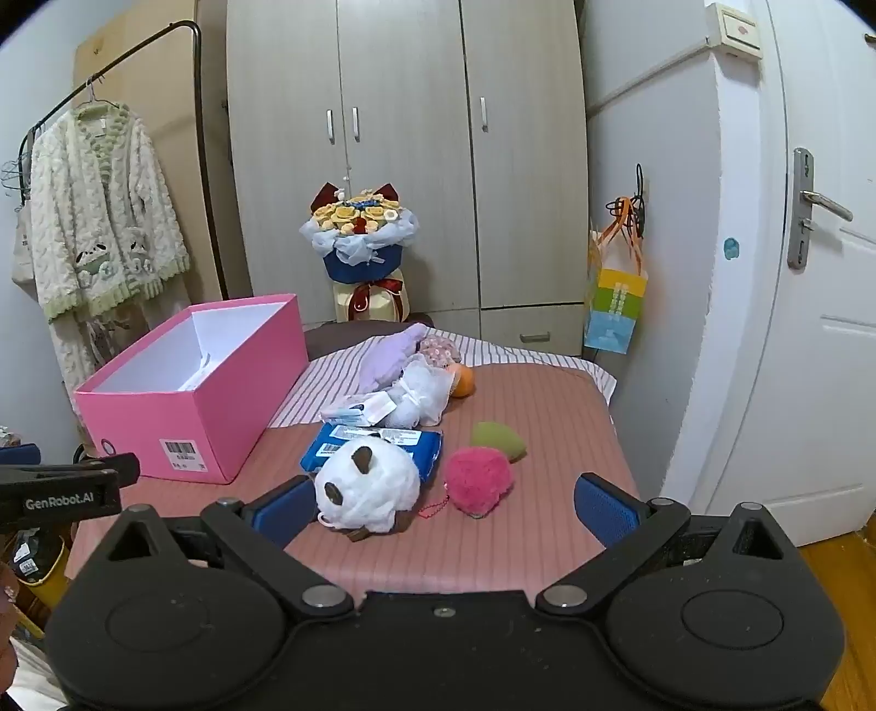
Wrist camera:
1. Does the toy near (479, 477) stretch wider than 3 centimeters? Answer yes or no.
Yes.
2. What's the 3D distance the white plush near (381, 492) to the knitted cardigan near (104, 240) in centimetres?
Roughly 114.7 centimeters.
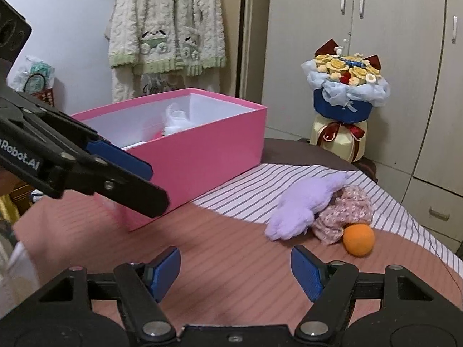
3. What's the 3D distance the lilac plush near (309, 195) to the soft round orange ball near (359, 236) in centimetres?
Roughly 7.9 centimeters.
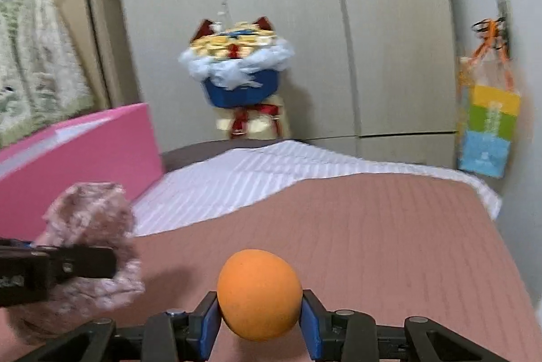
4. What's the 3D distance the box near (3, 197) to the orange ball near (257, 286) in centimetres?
Roughly 23.3 centimeters.
